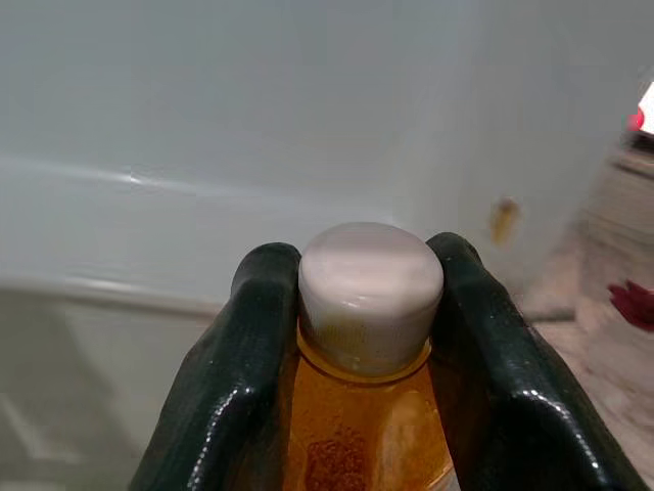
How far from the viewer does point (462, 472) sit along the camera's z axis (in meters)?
0.076

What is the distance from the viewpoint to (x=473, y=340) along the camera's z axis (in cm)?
6.6

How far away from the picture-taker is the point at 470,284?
0.073m

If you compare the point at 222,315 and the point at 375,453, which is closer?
the point at 222,315

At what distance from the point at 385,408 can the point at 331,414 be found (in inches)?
0.44

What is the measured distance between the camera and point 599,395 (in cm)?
95.6

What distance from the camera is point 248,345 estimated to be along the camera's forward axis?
60mm

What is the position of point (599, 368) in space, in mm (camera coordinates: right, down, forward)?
(676, 315, 1027)

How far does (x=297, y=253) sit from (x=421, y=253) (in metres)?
0.026

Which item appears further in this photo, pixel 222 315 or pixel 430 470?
pixel 430 470

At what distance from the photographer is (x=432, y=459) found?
0.093 metres

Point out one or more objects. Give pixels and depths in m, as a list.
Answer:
- orange bottle [368,431]: 0.087 m
- pale whitish cap [370,292]: 0.071 m

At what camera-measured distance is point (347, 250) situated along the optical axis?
0.263 ft

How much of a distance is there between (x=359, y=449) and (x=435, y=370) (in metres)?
0.026

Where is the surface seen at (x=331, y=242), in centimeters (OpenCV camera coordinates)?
(0.1, 0.0, 8.2)

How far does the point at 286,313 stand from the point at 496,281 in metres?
0.039

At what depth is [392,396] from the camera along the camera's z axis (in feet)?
0.273
